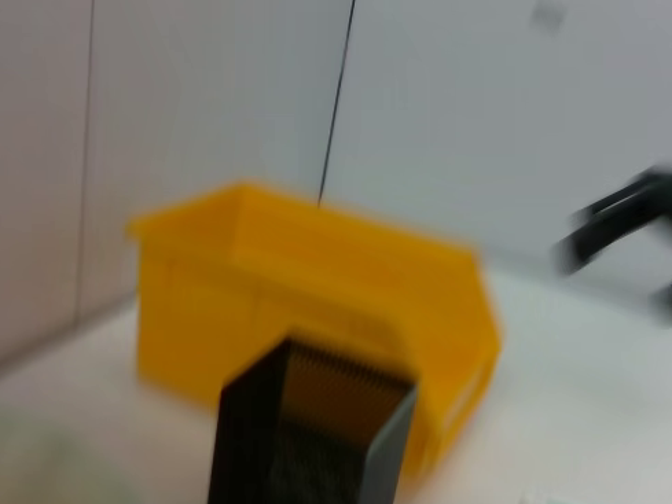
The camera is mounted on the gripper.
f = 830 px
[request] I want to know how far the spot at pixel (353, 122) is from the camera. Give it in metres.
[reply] Roughly 0.906 metres from the viewpoint.
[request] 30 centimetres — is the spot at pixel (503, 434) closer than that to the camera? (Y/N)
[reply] N
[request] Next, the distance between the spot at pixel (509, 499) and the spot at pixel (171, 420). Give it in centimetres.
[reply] Just about 21.0 centimetres.
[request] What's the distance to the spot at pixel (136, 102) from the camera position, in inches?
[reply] I'd estimate 23.3 inches.
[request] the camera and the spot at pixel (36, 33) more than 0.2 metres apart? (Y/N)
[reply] Y
